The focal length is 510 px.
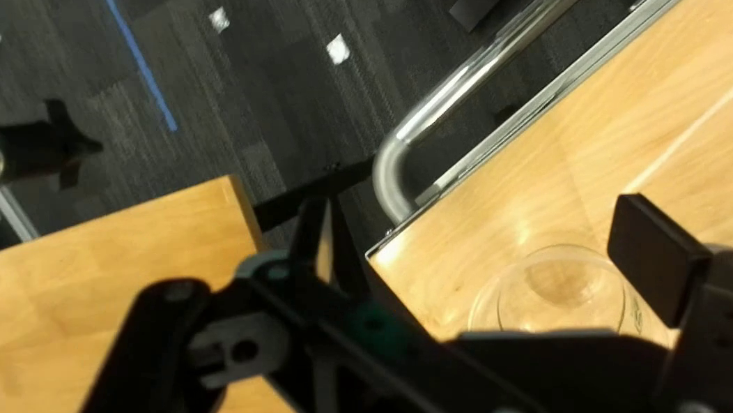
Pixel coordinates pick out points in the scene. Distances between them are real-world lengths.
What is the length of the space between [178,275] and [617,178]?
539 mm

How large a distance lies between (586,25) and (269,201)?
31.66 inches

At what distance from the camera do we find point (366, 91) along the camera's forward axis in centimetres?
130.6

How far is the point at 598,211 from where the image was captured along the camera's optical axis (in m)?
0.323

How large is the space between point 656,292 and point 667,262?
0.010m

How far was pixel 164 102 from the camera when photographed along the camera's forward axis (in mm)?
1539

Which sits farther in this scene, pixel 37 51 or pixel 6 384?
pixel 37 51

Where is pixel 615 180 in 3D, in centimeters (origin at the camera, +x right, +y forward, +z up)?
(15.8, 31.6, 1.7)

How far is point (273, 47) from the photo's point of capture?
1.370 meters

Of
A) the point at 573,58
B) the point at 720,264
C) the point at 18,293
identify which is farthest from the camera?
the point at 573,58

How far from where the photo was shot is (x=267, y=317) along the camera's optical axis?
113 millimetres

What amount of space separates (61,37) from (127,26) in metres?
0.256

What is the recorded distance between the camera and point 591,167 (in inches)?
12.55

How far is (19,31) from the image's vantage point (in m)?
1.677

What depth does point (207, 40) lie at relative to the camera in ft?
4.723

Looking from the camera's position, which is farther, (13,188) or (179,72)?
(13,188)

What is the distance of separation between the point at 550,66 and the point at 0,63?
1.726 metres

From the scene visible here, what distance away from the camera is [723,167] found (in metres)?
0.292

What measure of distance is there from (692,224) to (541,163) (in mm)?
98

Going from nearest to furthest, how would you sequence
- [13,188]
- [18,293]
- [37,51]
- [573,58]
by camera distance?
[18,293], [573,58], [37,51], [13,188]

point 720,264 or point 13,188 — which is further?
point 13,188

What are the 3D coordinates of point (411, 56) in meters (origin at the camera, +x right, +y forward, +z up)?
(0.111, 1.242, 0.369)

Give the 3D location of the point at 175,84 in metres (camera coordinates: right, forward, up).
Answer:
(-0.549, 1.509, 0.352)
